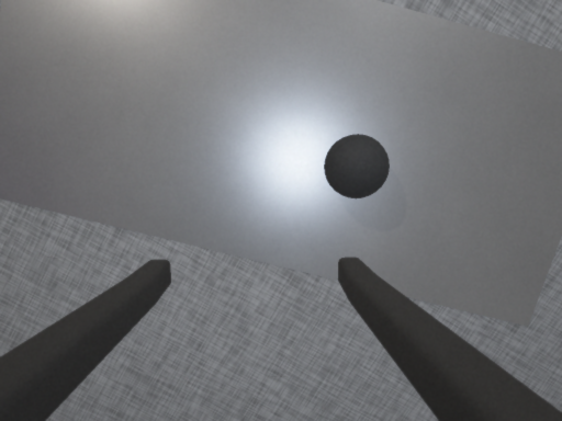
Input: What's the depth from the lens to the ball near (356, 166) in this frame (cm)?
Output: About 29.8 cm.
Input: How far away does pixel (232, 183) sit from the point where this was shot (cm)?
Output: About 35.5 cm.
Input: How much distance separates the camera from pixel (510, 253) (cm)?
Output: About 36.8 cm.
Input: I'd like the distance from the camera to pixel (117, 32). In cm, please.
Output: About 33.4 cm.
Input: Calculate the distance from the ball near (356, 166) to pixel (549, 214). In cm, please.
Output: About 21.7 cm.
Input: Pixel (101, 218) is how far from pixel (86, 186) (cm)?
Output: About 3.4 cm.
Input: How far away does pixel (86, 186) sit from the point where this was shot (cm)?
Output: About 35.5 cm.
